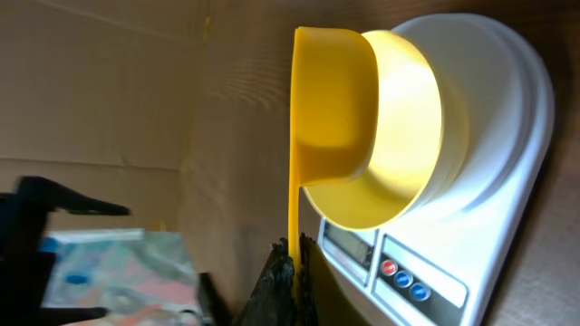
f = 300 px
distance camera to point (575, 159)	15.4 centimeters
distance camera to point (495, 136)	15.4 centimeters
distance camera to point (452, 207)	17.3 centimeters
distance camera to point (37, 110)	73.3 centimeters
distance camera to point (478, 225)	17.0 centimeters
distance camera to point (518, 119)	14.8 centimeters
